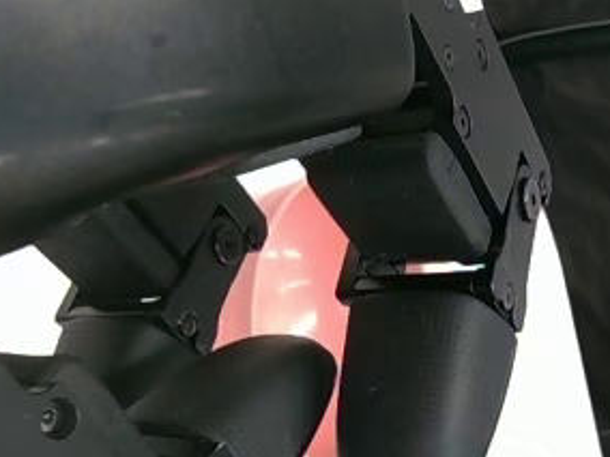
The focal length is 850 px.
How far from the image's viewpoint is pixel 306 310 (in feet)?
1.231

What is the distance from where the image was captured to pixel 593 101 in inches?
32.35

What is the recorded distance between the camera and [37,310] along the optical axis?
0.912 ft

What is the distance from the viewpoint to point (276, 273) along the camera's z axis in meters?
0.362

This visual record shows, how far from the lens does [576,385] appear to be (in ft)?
2.213

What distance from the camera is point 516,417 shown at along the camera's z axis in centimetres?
56.8

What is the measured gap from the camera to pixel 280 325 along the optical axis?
362 mm
